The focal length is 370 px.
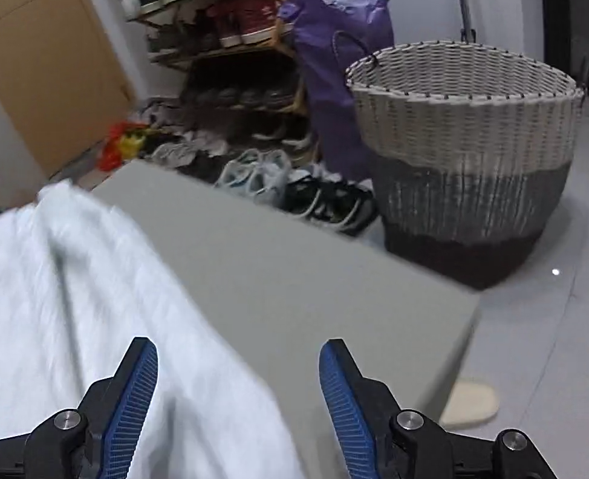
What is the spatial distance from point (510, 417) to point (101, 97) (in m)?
2.296

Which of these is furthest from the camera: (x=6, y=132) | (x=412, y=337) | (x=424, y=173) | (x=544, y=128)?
(x=6, y=132)

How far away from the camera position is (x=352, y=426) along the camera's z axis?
81mm

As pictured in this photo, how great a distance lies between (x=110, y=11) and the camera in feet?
5.342

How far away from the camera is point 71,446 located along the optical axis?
0.190ft

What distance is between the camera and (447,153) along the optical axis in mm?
555

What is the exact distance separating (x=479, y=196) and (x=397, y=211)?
0.174 metres

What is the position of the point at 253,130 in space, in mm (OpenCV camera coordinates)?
(-146, -402, 1339)

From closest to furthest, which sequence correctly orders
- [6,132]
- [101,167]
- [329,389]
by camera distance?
[329,389] → [6,132] → [101,167]

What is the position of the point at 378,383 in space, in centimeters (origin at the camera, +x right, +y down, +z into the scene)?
(2.3, 3.7, 9.0)

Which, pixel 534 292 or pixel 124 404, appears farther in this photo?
pixel 534 292

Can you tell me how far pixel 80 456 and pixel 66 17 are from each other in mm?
2272

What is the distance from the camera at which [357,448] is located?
75 millimetres

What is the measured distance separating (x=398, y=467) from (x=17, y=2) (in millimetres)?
2279

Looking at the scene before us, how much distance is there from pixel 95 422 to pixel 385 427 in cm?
6.5

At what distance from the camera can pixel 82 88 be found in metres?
1.748

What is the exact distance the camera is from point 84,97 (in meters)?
1.775

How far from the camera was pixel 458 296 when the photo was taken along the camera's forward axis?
0.590 feet

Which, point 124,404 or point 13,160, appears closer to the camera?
point 124,404

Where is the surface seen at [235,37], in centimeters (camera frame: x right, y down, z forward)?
(-15.9, -61.4, 101.0)

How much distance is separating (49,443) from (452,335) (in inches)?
6.43

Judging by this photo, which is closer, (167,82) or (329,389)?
(329,389)

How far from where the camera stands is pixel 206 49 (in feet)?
3.696
